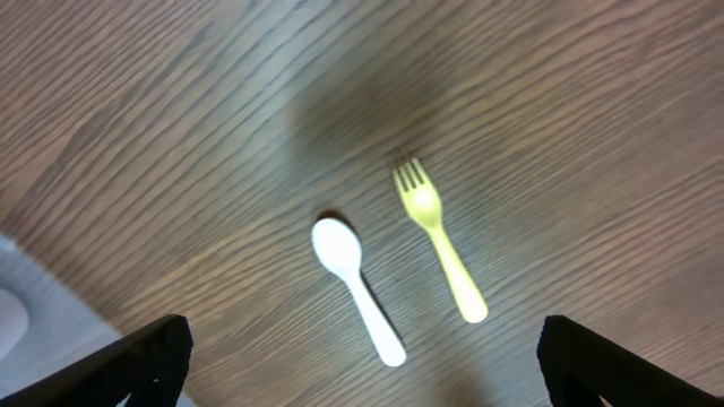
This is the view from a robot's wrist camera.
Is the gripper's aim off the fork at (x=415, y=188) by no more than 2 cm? No
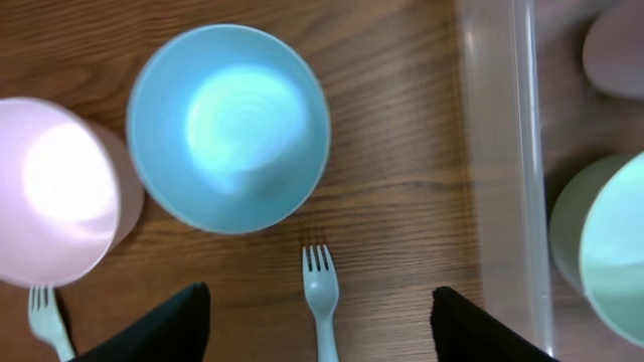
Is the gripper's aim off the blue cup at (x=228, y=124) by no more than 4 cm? No
